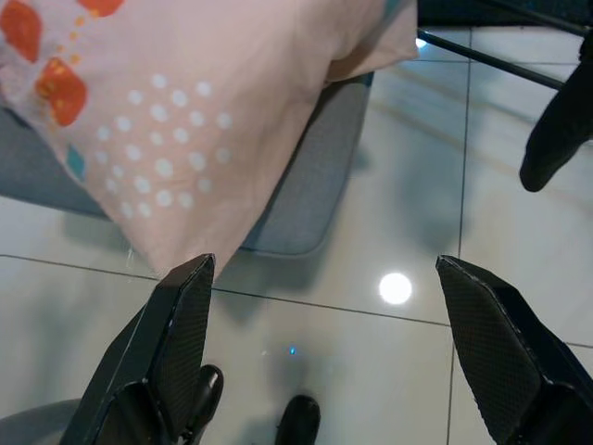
Operator: At what distance from the camera does the spot at (383,223) appear (centimeters)? Number only.
Robot: 84
Operator: What is the Euclidean distance between the spot at (383,223) and the spot at (43,76) (centimeters)? Number only.
Robot: 66
Operator: What's the camera's distance to the spot at (28,80) (centimeters)? Number only.
Robot: 39
Operator: Depth of the spot at (557,339) from the viewer (centimeters)? Number only.
Robot: 7
Operator: whether the spot at (97,428) is farther from the viewer than the spot at (336,161)
Reply YES or NO.
Robot: NO
Operator: Give me the depth of the spot at (271,28). Answer in centimeters. Number only.
Robot: 35
Operator: Distance of the spot at (43,76) from the lens (centimeters)? Number only.
Robot: 37
